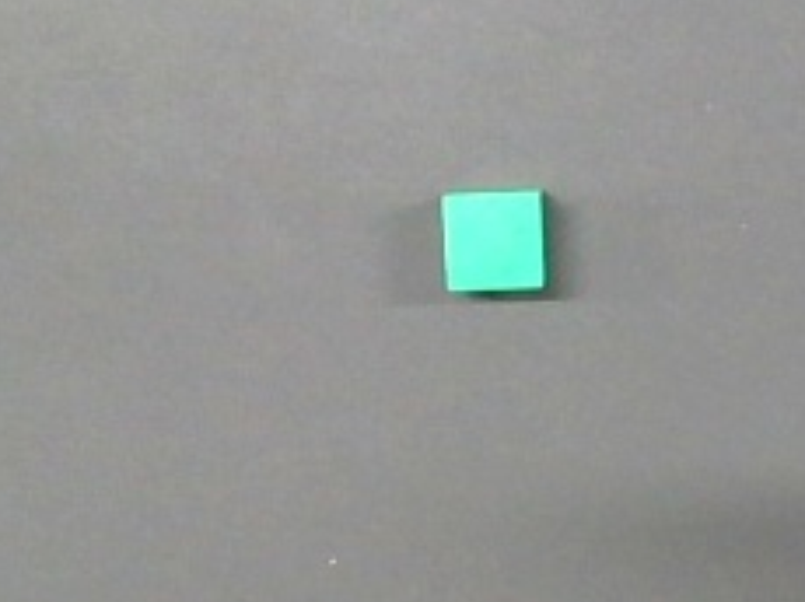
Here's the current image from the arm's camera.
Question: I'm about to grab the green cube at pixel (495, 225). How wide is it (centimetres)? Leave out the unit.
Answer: 3.6

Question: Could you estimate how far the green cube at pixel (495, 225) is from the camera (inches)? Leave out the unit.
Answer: 19.4

